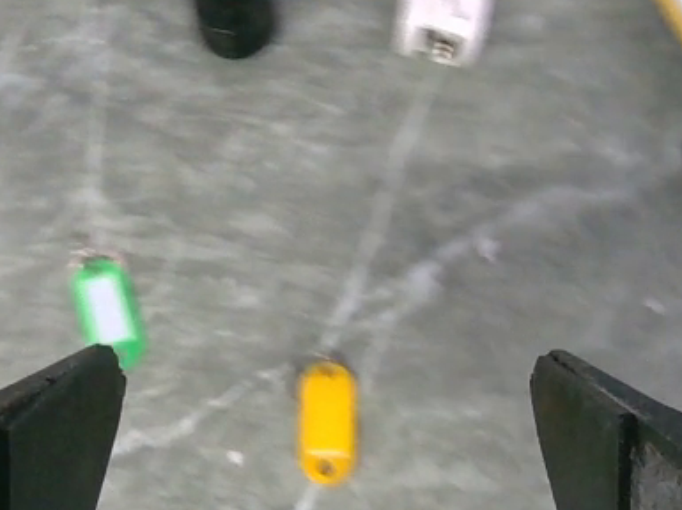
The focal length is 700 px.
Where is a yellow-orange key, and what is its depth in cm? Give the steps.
Position in the image: (326, 383)
Opposite edges: (327, 360), (327, 484)
Apparent size = 484 − 360 = 124 px
Physical size ≈ 5.0 cm
Depth = focal length × physical size ÷ apparent size = 700 × 5.0 ÷ 124 = 28.2 cm
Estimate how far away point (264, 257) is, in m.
0.309
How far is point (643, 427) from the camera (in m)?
0.095
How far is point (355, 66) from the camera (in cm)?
33.4
